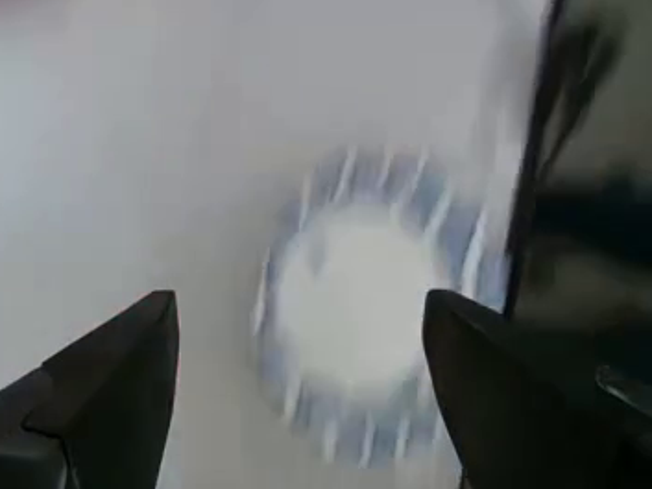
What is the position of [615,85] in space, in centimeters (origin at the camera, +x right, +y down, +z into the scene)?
(79.0, -44.2, 173.9)

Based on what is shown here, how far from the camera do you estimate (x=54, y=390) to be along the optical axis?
6.6 centimetres

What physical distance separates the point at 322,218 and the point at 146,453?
0.316m

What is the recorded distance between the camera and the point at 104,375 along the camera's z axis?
70 mm

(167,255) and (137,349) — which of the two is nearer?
(137,349)

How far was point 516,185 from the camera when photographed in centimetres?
46.7

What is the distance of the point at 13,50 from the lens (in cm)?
30.5

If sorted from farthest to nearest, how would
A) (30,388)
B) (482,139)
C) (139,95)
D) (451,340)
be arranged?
(482,139) → (139,95) → (451,340) → (30,388)

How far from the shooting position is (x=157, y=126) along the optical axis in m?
0.347

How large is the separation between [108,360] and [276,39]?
34.1cm

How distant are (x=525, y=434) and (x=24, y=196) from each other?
0.305m

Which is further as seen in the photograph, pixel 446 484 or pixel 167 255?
pixel 446 484

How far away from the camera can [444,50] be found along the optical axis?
1.430 ft

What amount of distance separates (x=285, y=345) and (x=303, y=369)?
21 millimetres

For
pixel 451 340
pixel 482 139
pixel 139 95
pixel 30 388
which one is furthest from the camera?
pixel 482 139

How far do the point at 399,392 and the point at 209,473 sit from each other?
0.139 m

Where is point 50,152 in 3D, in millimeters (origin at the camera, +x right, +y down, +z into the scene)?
(-156, -52, 318)

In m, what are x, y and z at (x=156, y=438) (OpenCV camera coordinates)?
(-0.026, 0.030, 0.090)

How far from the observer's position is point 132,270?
0.343 meters

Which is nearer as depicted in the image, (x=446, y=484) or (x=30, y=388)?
(x=30, y=388)

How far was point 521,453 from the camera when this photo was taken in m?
0.081

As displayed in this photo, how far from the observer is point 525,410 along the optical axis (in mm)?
79

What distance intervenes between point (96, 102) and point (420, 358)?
271 mm
